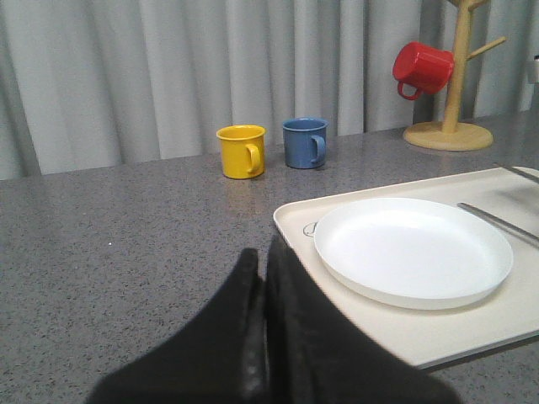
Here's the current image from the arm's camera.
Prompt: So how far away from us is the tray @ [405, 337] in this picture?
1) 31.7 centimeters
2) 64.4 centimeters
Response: 1

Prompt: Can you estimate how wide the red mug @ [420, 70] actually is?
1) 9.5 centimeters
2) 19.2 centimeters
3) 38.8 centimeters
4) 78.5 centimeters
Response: 1

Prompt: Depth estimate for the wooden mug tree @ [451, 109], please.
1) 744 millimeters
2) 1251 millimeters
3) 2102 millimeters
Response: 1

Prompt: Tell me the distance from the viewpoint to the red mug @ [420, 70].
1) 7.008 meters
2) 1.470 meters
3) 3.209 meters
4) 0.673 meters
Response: 4

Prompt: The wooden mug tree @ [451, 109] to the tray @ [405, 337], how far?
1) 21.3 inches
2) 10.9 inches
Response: 1

